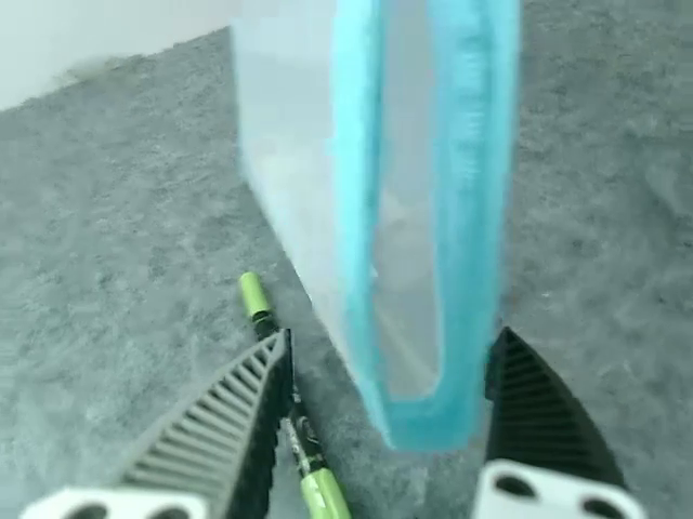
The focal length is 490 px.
The camera sees the surface at [564, 332] at a depth of 19.6 centimeters.
The camera is separated from the surface at [121, 290] by 23.9 centimeters.
Along the camera's viewing axis, the surface at [561, 53] is 31.0 centimeters out.
Along the camera's viewing axis, the surface at [66, 347] is 22.3 centimeters out.
Of the surface at [512, 377] and the surface at [423, 477], the one farther from the camera is the surface at [423, 477].
